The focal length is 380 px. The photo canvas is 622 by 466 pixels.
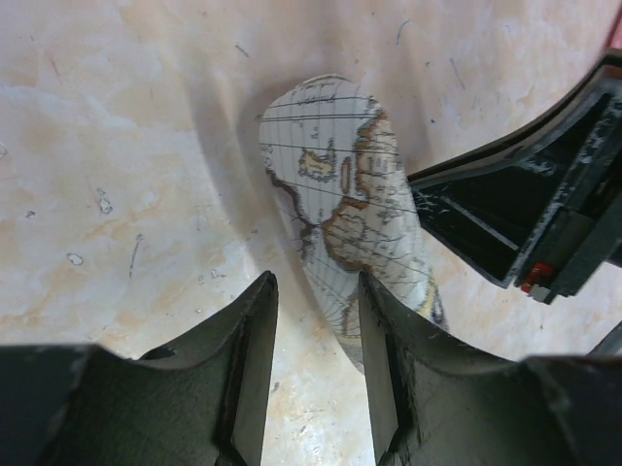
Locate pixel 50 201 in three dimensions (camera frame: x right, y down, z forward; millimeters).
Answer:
(-102, -12, 144)

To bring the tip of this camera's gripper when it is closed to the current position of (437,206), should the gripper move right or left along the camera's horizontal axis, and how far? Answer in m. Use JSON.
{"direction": "right", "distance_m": 0.064}

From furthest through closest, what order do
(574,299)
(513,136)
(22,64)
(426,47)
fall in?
(574,299)
(426,47)
(513,136)
(22,64)

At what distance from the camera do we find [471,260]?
0.20 metres

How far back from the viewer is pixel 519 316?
340 mm

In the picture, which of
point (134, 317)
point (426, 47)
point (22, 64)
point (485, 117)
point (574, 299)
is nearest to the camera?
point (22, 64)

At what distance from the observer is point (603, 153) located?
0.446 ft

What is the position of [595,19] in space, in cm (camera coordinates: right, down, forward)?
(24.9, -19.1, 33.5)

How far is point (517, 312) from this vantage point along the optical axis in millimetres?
338

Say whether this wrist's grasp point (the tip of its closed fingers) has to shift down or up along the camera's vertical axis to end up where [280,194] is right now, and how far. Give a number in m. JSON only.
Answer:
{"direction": "up", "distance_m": 0.037}

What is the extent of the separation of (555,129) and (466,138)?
128mm

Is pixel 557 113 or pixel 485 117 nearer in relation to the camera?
pixel 557 113

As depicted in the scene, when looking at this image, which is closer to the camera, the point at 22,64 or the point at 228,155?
the point at 22,64

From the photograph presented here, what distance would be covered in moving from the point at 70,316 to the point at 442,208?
18.0 cm

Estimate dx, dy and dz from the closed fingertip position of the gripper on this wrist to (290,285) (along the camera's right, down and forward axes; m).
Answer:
(-0.015, 0.009, 0.058)

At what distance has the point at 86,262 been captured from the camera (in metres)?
0.15

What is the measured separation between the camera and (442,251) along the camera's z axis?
0.890ft

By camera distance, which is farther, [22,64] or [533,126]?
[533,126]

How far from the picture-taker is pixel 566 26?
1.025 feet

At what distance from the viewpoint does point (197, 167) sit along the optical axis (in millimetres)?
172

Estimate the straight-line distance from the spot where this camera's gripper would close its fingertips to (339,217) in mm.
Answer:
28

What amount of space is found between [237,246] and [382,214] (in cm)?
7.9

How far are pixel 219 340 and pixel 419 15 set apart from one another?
0.748 feet

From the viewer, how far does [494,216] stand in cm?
18.3

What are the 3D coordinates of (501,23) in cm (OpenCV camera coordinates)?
(13.2, -15.0, 26.9)

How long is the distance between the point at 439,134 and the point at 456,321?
142mm
